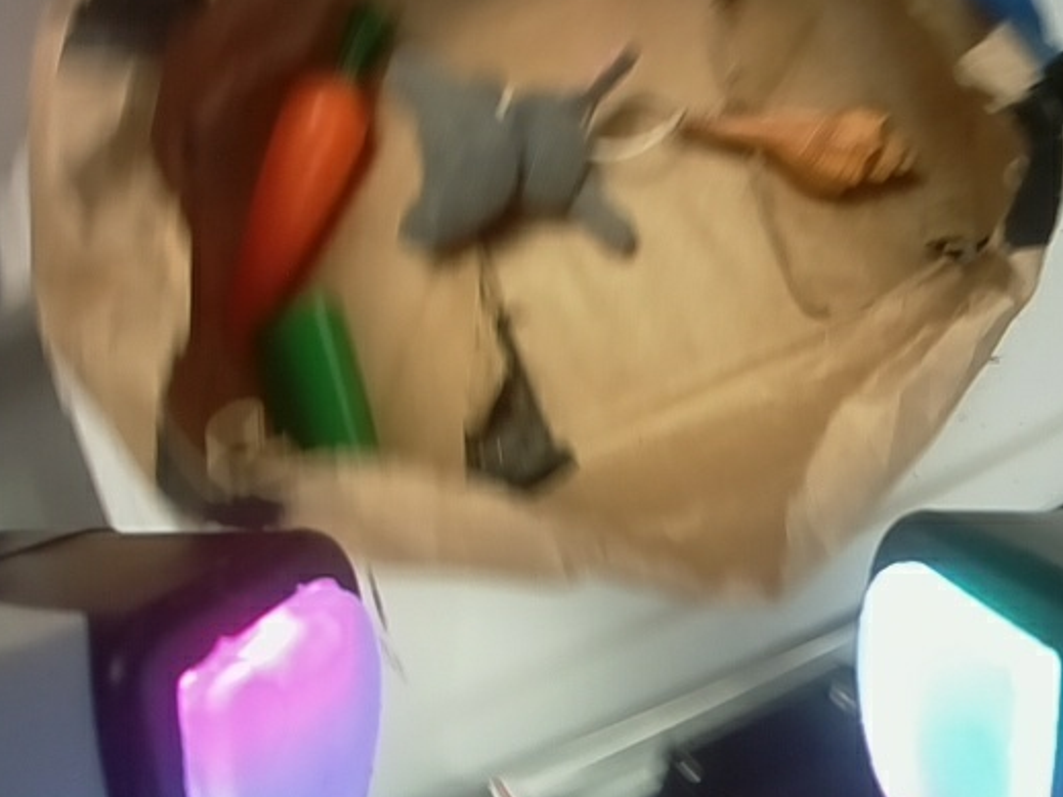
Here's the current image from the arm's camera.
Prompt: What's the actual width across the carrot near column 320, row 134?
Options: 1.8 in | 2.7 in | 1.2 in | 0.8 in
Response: 1.2 in

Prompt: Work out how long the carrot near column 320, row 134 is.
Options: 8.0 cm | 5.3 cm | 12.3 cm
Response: 12.3 cm

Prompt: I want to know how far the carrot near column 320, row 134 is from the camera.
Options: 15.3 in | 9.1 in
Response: 9.1 in

